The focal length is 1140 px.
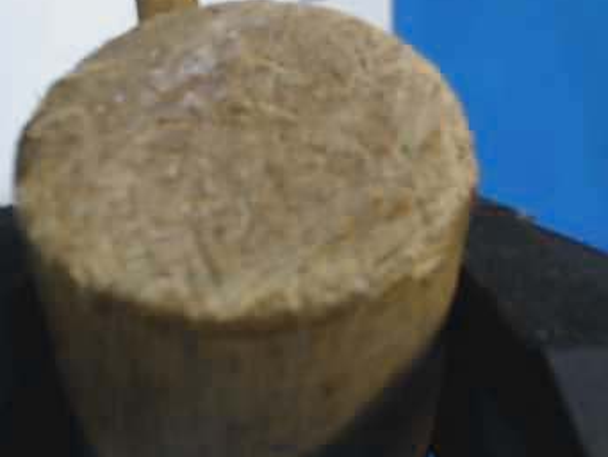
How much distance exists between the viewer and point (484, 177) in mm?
461

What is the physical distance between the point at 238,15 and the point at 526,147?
37.4cm

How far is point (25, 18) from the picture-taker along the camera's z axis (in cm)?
50.3

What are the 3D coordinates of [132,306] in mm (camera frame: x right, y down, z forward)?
(-13, 6, 87)

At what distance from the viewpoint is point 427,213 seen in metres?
0.092

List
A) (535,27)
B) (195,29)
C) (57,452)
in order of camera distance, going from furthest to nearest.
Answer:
(535,27) → (57,452) → (195,29)

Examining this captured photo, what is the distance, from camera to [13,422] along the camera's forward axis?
13.1cm

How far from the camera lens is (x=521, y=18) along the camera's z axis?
20.94 inches

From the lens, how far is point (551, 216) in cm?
45.0

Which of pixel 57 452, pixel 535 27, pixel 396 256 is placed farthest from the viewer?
pixel 535 27

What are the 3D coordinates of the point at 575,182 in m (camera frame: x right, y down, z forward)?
(0.109, -0.018, 0.463)

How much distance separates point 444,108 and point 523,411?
0.092ft

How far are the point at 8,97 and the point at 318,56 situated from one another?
0.384 metres

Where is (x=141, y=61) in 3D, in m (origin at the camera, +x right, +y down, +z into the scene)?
(-0.016, -0.016, 0.108)

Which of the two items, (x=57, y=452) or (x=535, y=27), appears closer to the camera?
(x=57, y=452)

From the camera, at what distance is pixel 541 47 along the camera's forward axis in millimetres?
519

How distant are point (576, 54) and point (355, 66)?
0.433 m

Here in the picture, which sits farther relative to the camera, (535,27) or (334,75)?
(535,27)

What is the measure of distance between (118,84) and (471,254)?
0.042 metres

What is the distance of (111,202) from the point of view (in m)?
0.094

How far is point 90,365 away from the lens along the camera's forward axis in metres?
0.097

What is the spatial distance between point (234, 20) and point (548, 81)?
0.410 m
